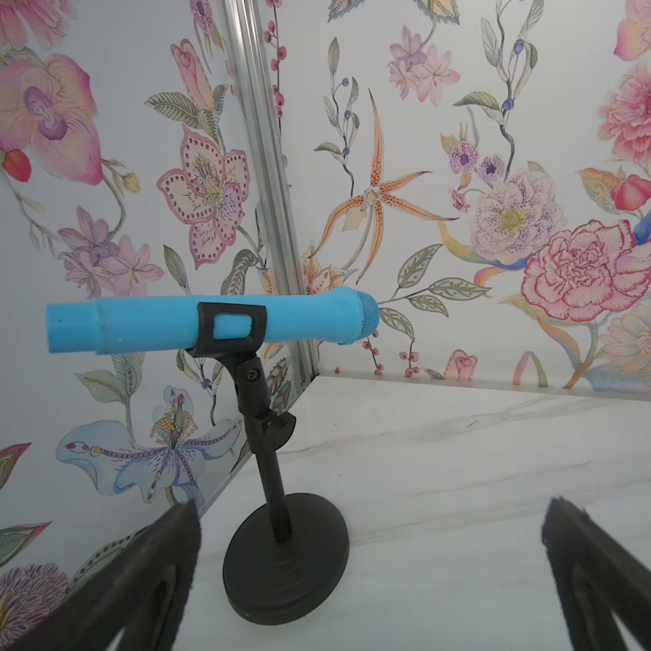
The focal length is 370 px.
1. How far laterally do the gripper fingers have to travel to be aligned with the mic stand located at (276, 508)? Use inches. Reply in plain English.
3.2 inches to the left, more or less.
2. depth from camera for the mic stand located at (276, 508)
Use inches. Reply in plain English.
About 12.4 inches.
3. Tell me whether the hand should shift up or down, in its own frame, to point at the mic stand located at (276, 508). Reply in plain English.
The gripper should go down.
